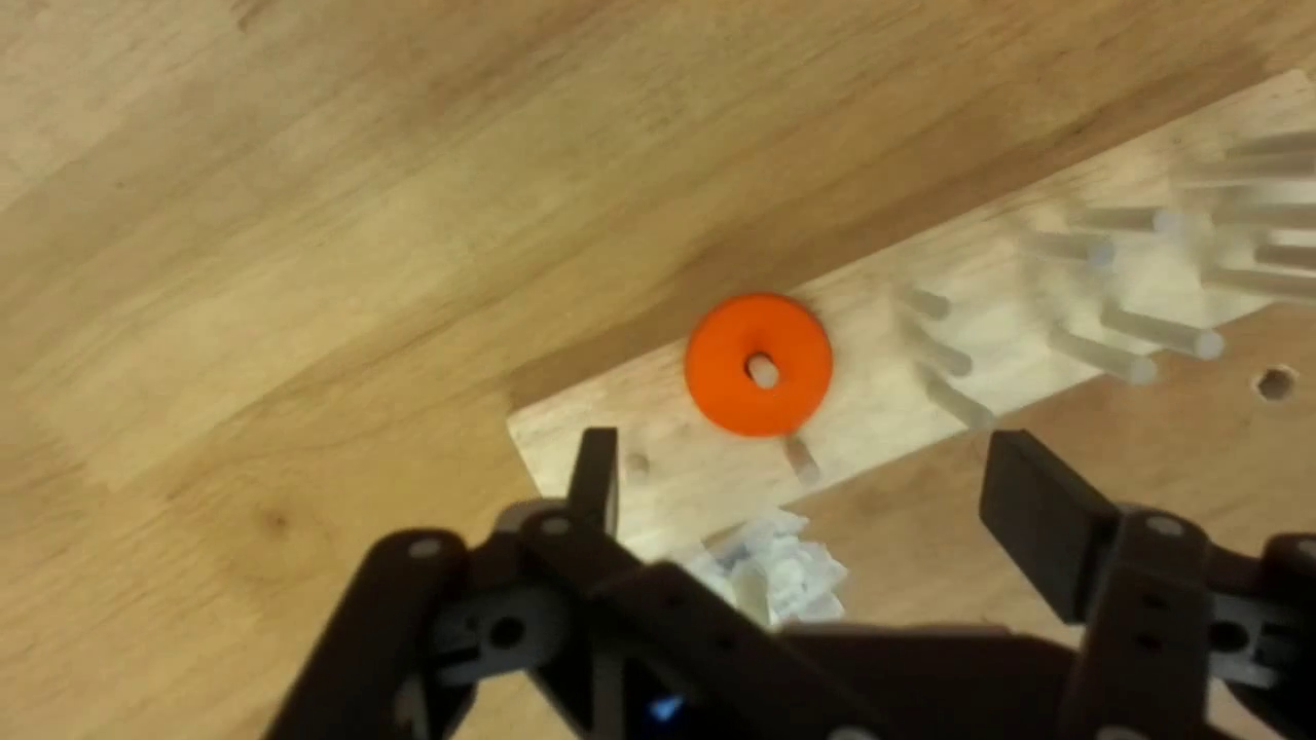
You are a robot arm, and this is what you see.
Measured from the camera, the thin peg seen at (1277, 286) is 18.9 cm away.
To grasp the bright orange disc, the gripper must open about 3.7 cm.
